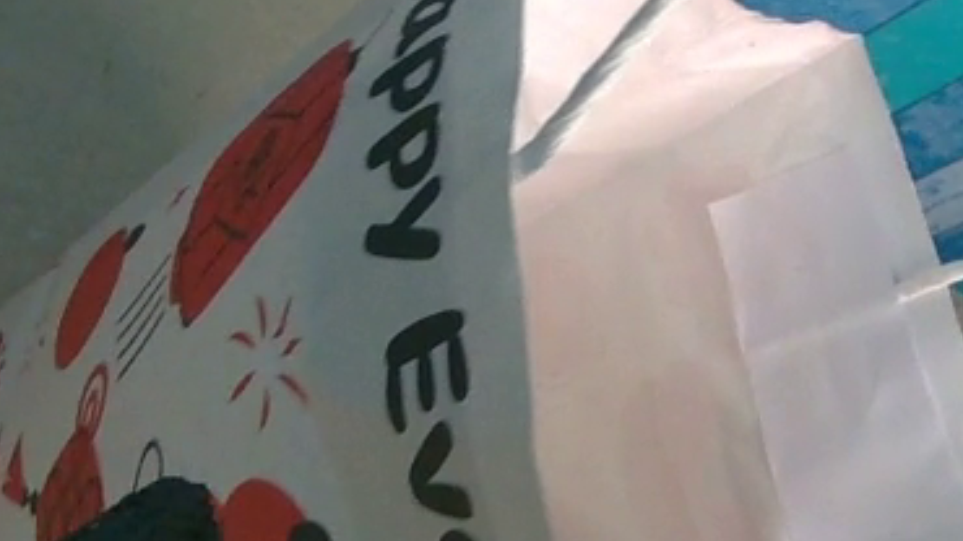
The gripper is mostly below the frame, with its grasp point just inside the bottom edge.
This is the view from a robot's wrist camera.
What forward advance puts the fingertips level with the paper bag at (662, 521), in cm? 13.1
How far is the paper bag displaced sideways from the gripper fingers, in cm? Use signs: + is right. +0.9
